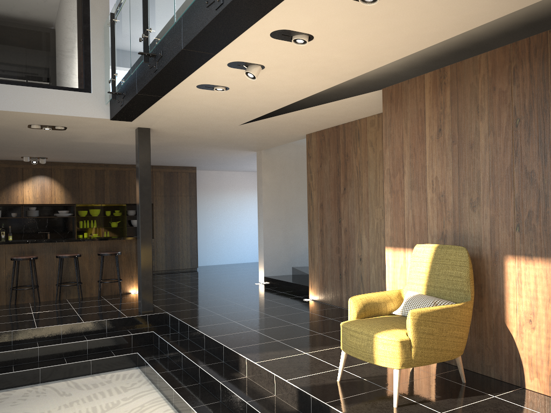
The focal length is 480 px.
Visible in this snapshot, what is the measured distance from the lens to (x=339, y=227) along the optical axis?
23.1ft

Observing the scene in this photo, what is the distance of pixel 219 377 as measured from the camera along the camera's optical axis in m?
4.62

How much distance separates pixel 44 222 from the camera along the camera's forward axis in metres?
11.4

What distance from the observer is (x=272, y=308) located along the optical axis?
23.2 ft

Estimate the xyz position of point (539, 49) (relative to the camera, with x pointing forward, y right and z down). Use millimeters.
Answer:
(3549, 1963, -1215)

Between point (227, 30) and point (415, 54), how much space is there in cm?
240

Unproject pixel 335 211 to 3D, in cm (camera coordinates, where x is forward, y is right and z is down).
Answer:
(713, 90, -3)

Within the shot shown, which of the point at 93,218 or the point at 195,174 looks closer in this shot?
the point at 93,218

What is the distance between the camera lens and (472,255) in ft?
13.4

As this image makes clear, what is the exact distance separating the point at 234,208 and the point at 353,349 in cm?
1047

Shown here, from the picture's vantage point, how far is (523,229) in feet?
12.1

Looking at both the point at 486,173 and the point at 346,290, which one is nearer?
the point at 486,173

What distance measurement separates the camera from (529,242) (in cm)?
364

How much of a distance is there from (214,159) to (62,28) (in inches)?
748

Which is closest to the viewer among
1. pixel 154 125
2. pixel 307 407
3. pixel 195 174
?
pixel 307 407

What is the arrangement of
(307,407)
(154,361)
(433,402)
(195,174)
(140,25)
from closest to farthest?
1. (433,402)
2. (307,407)
3. (140,25)
4. (154,361)
5. (195,174)

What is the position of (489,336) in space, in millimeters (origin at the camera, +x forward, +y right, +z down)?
(3951, 1771, 1022)

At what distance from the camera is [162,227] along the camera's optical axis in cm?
1200

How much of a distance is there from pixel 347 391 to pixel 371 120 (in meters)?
3.84

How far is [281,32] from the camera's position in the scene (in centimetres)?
343

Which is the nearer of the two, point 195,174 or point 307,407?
point 307,407

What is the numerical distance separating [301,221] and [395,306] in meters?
5.69

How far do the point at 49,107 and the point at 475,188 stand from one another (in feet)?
16.5
